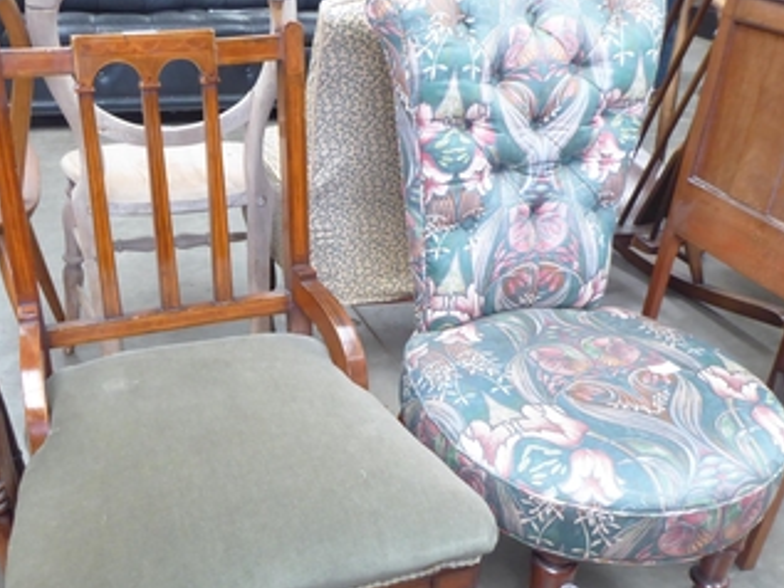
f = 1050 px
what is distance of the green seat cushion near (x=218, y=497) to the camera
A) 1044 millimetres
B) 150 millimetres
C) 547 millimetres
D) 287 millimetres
A
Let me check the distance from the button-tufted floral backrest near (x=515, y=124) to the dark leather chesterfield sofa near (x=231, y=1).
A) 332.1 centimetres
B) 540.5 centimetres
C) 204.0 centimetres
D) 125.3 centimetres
C
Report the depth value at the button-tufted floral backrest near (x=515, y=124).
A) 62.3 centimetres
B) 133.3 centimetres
B
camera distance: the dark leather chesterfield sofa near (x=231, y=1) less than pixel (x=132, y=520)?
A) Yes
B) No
B
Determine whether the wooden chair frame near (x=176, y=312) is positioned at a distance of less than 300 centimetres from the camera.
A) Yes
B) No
A
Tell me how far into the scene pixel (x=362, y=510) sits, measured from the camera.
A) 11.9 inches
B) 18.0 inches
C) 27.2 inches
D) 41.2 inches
D
